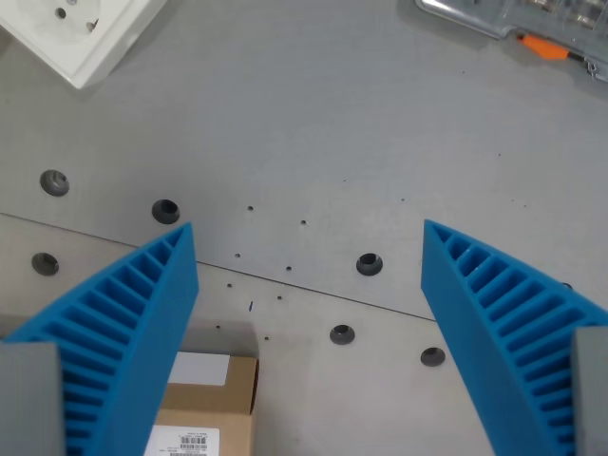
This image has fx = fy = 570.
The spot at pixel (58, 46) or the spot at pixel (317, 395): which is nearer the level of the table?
The one that's lower is the spot at pixel (317, 395).
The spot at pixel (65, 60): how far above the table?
The spot at pixel (65, 60) is 0.048 m above the table.
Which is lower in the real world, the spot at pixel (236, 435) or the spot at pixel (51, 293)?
Of the spot at pixel (236, 435) and the spot at pixel (51, 293), the spot at pixel (51, 293) is lower.
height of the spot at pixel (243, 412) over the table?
Measured up from the table, the spot at pixel (243, 412) is at 0.060 m.
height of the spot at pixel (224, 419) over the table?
Measured up from the table, the spot at pixel (224, 419) is at 0.062 m.
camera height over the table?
The camera is 0.344 m above the table.
